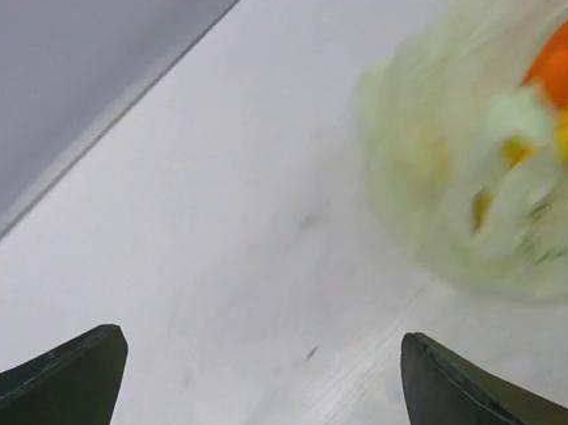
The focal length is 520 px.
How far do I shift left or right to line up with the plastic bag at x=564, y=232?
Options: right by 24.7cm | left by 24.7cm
right by 24.7cm
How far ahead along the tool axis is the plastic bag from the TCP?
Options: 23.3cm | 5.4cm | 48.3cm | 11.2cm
23.3cm
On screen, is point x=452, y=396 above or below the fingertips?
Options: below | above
below
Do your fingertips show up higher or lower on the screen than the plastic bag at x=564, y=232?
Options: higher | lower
lower
